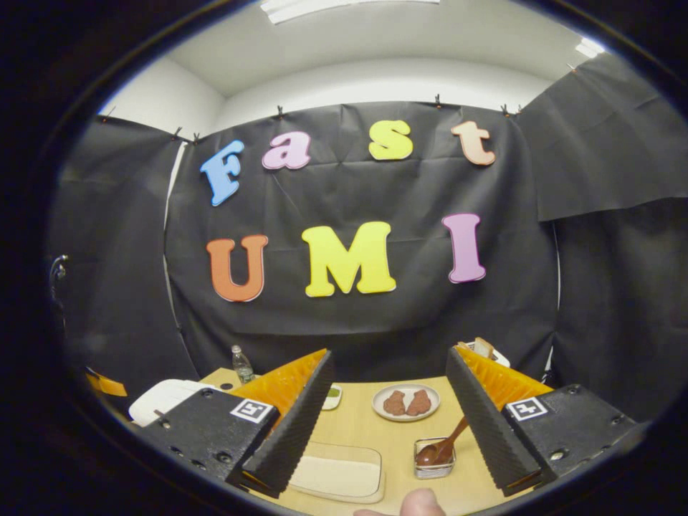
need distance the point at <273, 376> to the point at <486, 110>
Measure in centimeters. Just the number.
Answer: 152.6
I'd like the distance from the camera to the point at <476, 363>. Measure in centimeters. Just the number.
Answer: 10.4
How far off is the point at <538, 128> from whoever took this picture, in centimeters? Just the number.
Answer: 66.6
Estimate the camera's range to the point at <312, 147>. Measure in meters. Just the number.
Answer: 0.952
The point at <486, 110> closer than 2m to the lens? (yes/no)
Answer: Yes.
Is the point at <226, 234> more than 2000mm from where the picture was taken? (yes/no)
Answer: No.
